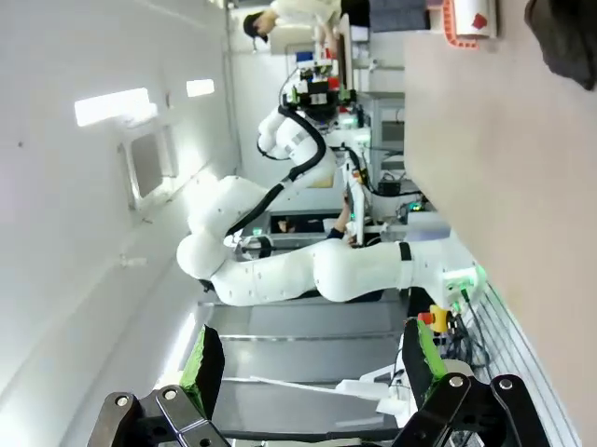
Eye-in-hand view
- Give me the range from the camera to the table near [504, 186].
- 38.5 cm
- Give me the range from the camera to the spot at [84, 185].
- 197.1 cm
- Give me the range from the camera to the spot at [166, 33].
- 308.9 cm
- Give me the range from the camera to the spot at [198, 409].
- 8.4 cm
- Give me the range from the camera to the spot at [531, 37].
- 26.6 cm
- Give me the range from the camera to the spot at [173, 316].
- 320.9 cm
